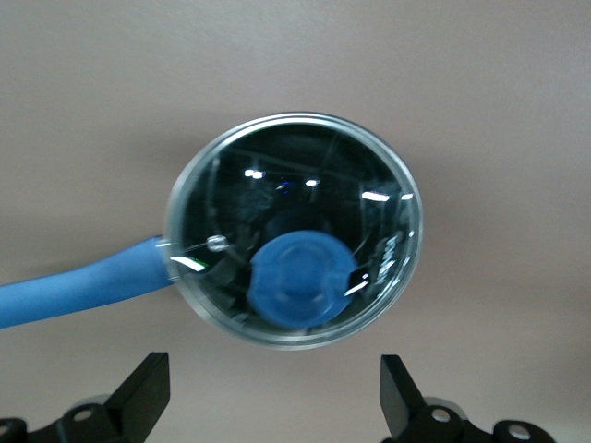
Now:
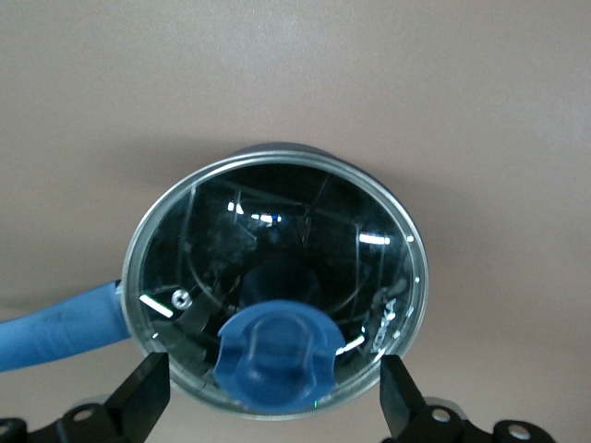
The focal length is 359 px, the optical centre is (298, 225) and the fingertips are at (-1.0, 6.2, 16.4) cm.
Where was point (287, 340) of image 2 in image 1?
[307, 267]
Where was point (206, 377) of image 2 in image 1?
[236, 318]
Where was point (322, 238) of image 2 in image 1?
[330, 197]
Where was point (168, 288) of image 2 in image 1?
[198, 246]
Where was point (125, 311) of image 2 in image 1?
[166, 262]
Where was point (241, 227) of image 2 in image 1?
[258, 190]
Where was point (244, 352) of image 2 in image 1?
[274, 277]
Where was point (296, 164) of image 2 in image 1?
[309, 124]
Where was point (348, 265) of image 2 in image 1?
[353, 221]
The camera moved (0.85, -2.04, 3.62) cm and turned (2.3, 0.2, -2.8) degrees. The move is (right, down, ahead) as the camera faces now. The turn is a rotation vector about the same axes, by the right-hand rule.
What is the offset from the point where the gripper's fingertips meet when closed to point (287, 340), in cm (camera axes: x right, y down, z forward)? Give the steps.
Match in image 1: (307, 267)
Lens distortion: small
With the camera's turn undone = (307, 267) rotated by (-2.3, -0.2, 2.8) degrees = (303, 282)
Disparity in y = 282 − 340 = -58 px
Pixels from centre = 282 − 225 = 57 px
Depth = (focal length × move down − pixels from centre × move ahead) ÷ disparity = (359 × (-2.04) − 57 × 3.62) ÷ (-58) = (-732.36 − 206.34) ÷ (-58) = -938.7 ÷ (-58) = 16.2 cm
Right of the camera = (x − centre x) × depth ÷ focal length = (287 − 298) × 16.2 ÷ 359 = -0.5 cm
Down from the camera = (y − centre y) × depth ÷ focal length = (340 − 225) × 16.2 ÷ 359 = 5.2 cm
Offset = (right, down, depth) − fingertips = (-0.5, 5.2, 16.2) − (-1.0, 6.2, 16.4) = (0.5, -1.0, -0.2) cm
Between the fingers? maybe
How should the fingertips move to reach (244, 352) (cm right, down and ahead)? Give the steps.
Match in image 1: (274, 277)
Lens distortion: small
With the camera's turn undone = (274, 277) rotated by (-2.3, -0.2, 2.8) degrees = (270, 291)
Disparity in y = 291 − 352 = -61 px
Pixels from centre = 291 − 225 = 66 px
Depth = (focal length × move down − pixels from centre × move ahead) ÷ disparity = (359 × (-2.04) − 66 × 3.62) ÷ (-61) = (-732.36 − 238.92) ÷ (-61) = -971.28 ÷ (-61) = 15.9 cm
Right of the camera = (x − centre x) × depth ÷ focal length = (244 − 298) × 15.9 ÷ 359 = -2.4 cm
Down from the camera = (y − centre y) × depth ÷ focal length = (352 − 225) × 15.9 ÷ 359 = 5.6 cm
Offset = (right, down, depth) − fingertips = (-2.4, 5.6, 15.9) − (-1.0, 6.2, 16.4) = (-1.4, -0.6, -0.5) cm
Between the fingers? yes
